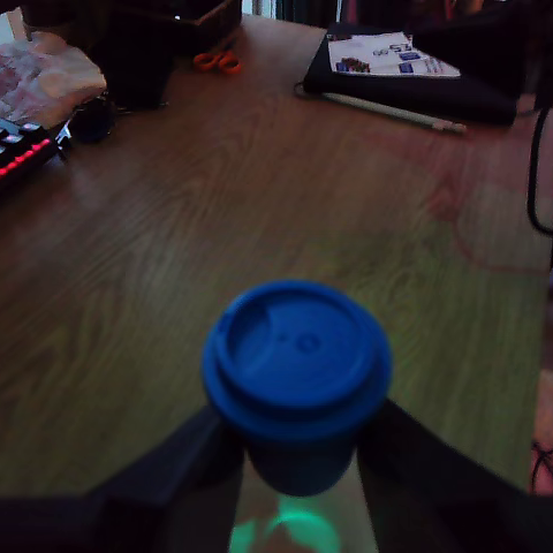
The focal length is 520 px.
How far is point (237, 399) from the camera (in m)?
0.09
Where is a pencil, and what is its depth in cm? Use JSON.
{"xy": [395, 112], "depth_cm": 51.2}
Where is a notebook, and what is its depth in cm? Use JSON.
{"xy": [400, 63], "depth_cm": 55.1}
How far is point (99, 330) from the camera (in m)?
0.33
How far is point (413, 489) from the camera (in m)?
0.08
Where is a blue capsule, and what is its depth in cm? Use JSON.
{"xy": [296, 375], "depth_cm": 9.3}
